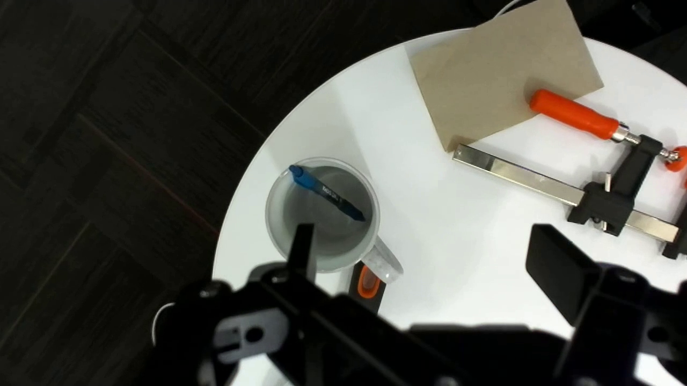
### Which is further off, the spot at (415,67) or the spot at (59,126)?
Of the two, the spot at (415,67) and the spot at (59,126), the farther is the spot at (59,126).

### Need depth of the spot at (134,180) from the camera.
In camera coordinates, the spot at (134,180) has a depth of 1.155 m.

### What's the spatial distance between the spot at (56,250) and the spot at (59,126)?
A string stretched from the spot at (56,250) to the spot at (59,126) would measure 0.375 m.

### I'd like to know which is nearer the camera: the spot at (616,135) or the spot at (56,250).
In the comparison between the spot at (616,135) and the spot at (56,250), the closer to the camera is the spot at (616,135).

